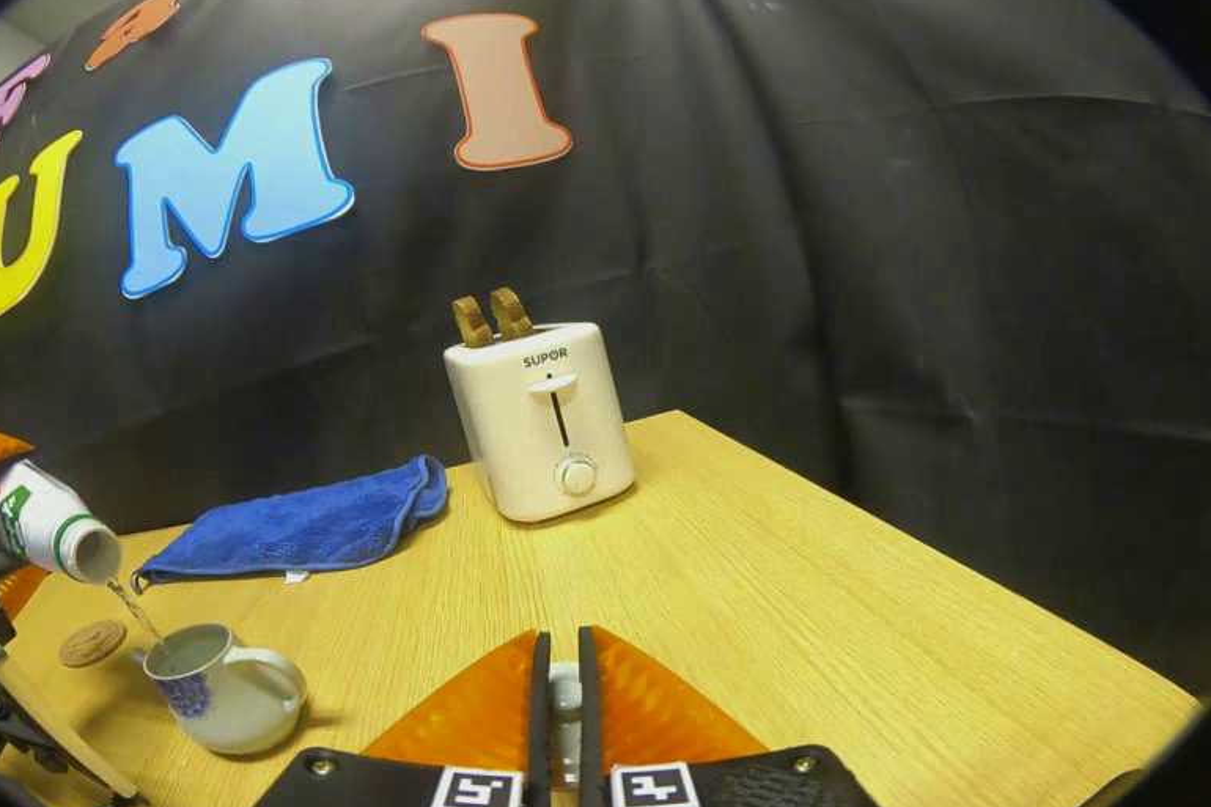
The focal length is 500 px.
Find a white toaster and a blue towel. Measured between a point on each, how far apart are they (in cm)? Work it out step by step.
White toaster: pixel (535, 384), depth: about 39.2 cm
Blue towel: pixel (318, 529), depth: about 42.9 cm
Offset across the image: about 25.4 cm
Depth offset = 42.9 - 39.2 = 3.7 cm
Distance = sqrt(offset across the image^2 + depth offset^2) = sqrt(25.4^2 + 3.7^2) = 25.7 cm
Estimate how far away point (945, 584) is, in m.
0.185
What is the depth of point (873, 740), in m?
0.119
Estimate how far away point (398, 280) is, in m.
0.603
